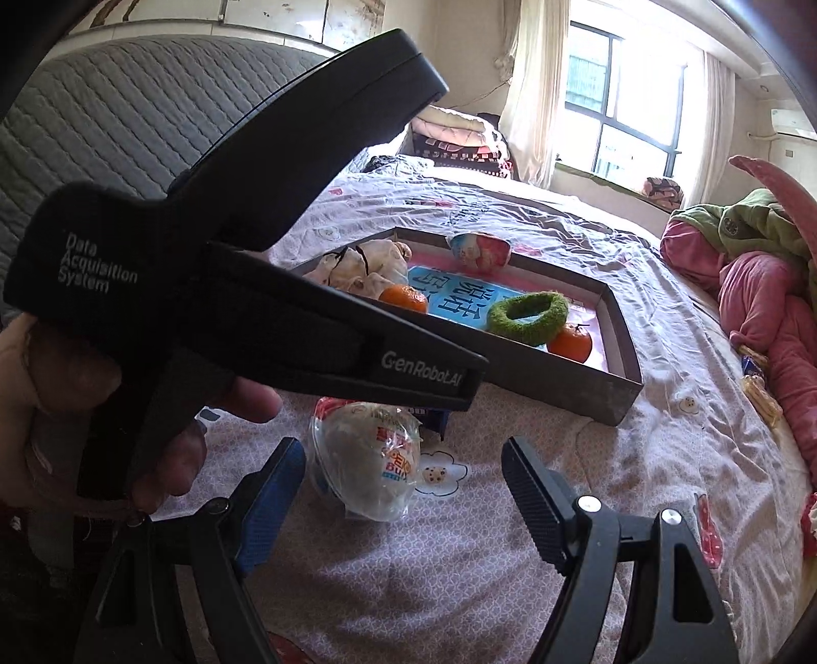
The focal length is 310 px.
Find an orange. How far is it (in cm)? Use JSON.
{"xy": [404, 296], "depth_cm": 22.9}
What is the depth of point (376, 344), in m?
0.063
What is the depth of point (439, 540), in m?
0.125
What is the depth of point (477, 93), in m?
1.901
